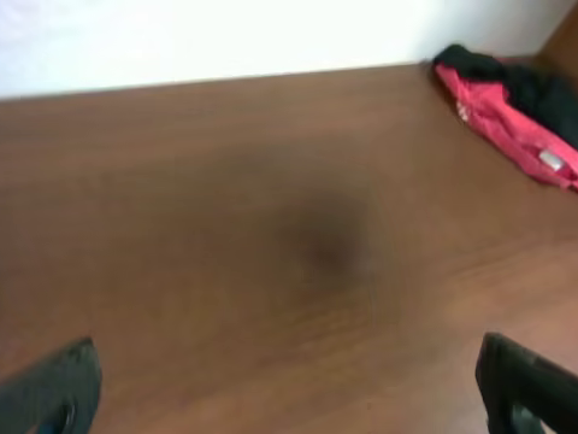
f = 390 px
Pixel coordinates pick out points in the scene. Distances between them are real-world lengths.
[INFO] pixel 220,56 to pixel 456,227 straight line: 15.9 inches
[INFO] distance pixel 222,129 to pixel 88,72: 7.3 inches
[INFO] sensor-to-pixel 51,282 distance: 13.9 inches
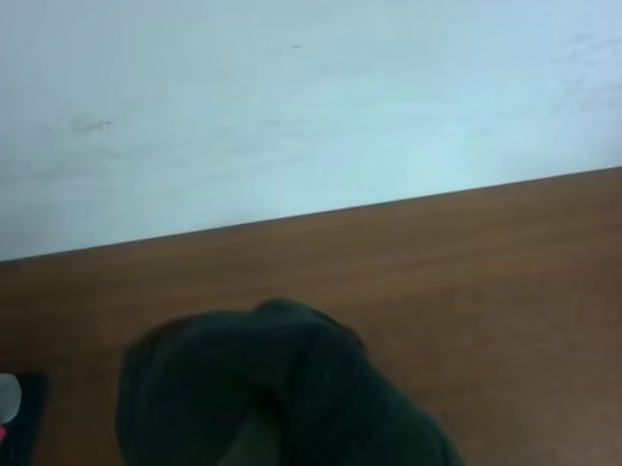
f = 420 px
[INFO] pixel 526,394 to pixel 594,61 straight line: 14.9 inches
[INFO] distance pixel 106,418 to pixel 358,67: 16.4 inches
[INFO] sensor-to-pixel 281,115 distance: 17.7 inches
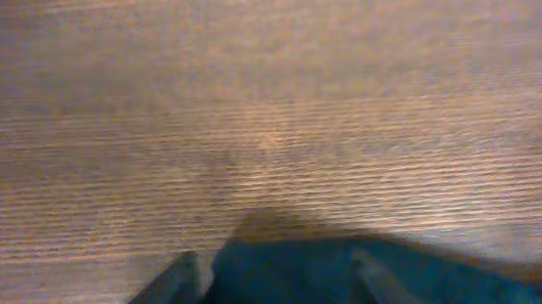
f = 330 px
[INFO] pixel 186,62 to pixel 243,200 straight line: 2.8 inches
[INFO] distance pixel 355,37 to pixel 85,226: 6.0 inches
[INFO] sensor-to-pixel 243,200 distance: 5.9 inches
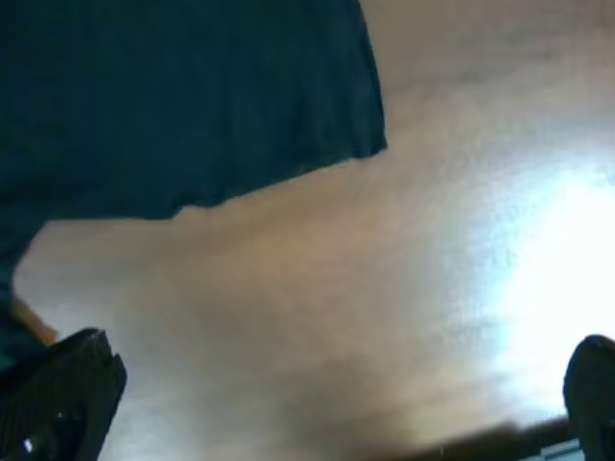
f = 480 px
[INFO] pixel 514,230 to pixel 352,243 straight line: 5.1 inches
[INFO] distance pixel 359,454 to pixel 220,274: 8.3 inches
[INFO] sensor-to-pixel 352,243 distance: 14.7 inches
